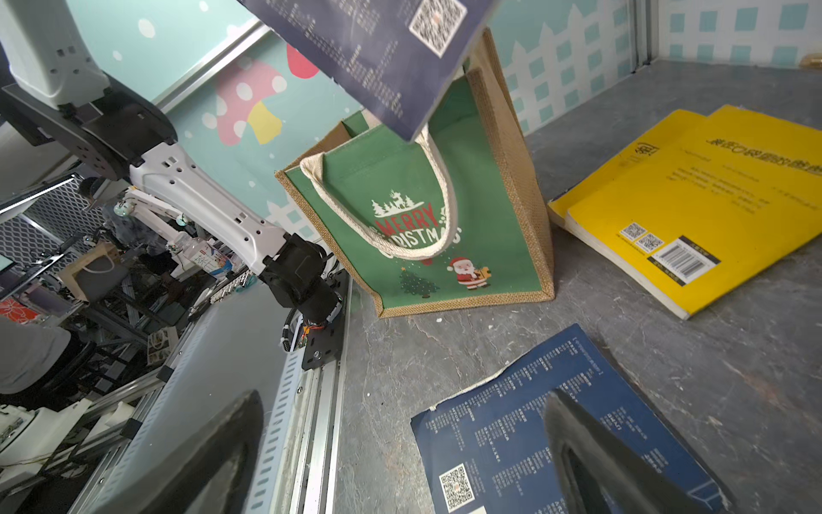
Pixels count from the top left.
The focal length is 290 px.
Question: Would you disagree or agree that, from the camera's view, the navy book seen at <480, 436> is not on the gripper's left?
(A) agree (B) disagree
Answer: (A) agree

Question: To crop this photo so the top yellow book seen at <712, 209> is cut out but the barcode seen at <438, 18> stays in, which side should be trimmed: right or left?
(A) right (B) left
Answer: (A) right

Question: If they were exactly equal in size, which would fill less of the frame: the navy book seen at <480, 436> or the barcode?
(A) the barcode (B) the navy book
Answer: (B) the navy book

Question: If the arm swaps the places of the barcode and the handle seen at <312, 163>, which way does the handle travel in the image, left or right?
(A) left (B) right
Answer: (B) right

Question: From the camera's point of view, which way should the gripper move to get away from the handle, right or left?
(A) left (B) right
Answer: (B) right

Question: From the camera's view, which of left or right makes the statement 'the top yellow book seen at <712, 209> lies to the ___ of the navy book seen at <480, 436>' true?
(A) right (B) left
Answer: (A) right

